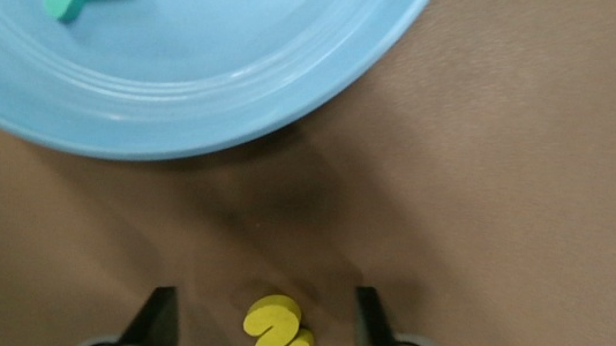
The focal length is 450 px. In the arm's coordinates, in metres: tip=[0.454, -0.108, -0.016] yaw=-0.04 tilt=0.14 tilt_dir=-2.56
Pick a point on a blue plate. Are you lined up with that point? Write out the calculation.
Blue plate: pixel (268, 104)
Where the gripper would land: (264, 307)
Gap right in the image ≈ 0.008 m
Gap up in the image ≈ 0.076 m
Image right, in the arm's axes = (cos(yaw), sin(yaw)) = (cos(-0.04), sin(-0.04)) = (0.999, -0.040)
Image up, in the arm's axes = (-sin(yaw), cos(yaw)) = (0.040, 0.999)
Move = gap right * image right + gap up * image up = 0.008 * (0.999, -0.040) + 0.076 * (0.040, 0.999) = (0.011, 0.076) m
New position = tip + move = (0.454, -0.108) + (0.011, 0.076) = (0.465, -0.032) m
Distance to move = sqrt(0.011^2 + 0.076^2) = 0.077 m
Lined up (within 0.02 m)? 0.077 >= 0.02, so no
